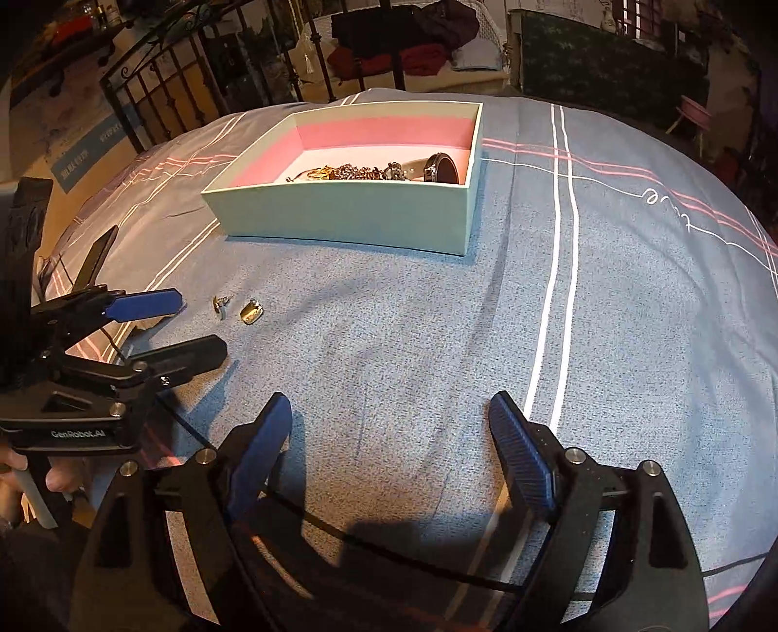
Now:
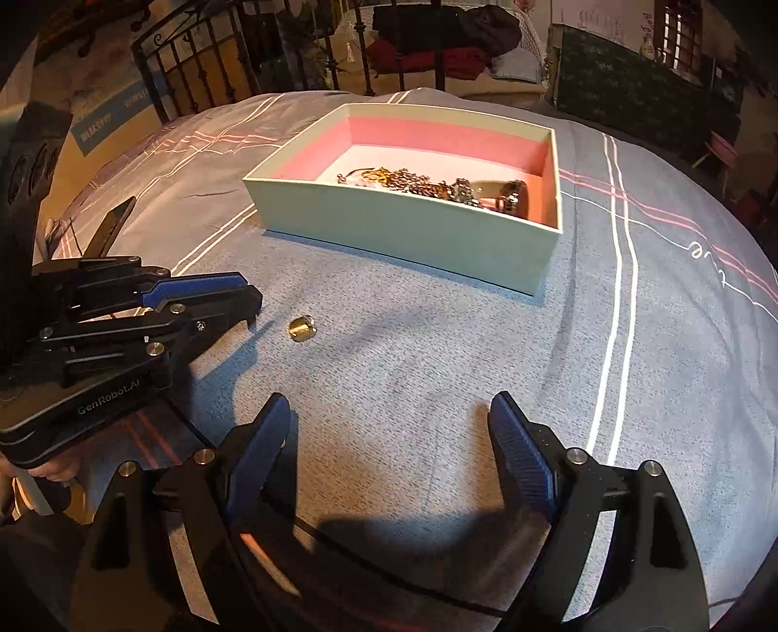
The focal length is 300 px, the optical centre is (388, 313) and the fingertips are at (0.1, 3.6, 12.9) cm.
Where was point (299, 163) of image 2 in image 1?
[252, 172]
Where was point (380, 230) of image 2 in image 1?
[316, 218]
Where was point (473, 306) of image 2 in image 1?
[403, 272]
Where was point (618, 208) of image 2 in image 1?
[561, 168]
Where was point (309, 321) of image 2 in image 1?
[255, 303]
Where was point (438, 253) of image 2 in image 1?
[371, 230]
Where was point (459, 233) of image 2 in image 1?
[385, 207]
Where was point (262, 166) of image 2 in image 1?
[218, 178]
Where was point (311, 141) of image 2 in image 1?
[263, 150]
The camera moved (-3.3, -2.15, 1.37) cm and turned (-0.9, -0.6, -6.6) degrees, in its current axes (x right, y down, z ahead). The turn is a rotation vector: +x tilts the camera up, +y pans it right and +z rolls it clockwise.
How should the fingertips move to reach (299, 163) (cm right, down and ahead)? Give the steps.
In image 1: (252, 172)
Lens distortion: too large to triangulate
Depth by eye ~ 22.3 cm
Right of the camera ~ -7.5 cm
Down from the camera ~ -12.7 cm
From the fingertips = (right, down, depth) - fingertips = (-7.5, -12.7, 22.3) - (0.1, 3.6, 12.9) = (-7.6, -16.3, 9.4) cm
Between the fingers? no
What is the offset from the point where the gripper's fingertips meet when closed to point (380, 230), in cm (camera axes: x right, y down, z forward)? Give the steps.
In image 1: (316, 218)
Lens distortion: too large to triangulate
Depth by eye ~ 16.8 cm
Right of the camera ~ -0.4 cm
Down from the camera ~ -4.8 cm
From the fingertips = (right, down, depth) - fingertips = (-0.4, -4.8, 16.8) - (0.1, 3.6, 12.9) = (-0.5, -8.4, 3.9) cm
Between the fingers? no
